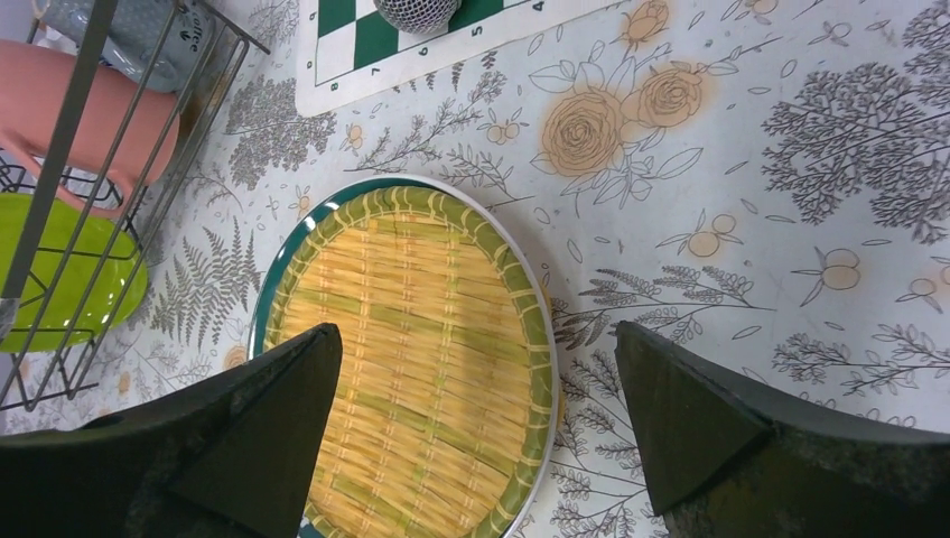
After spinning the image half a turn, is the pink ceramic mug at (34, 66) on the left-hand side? No
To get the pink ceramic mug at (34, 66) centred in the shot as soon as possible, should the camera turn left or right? Left
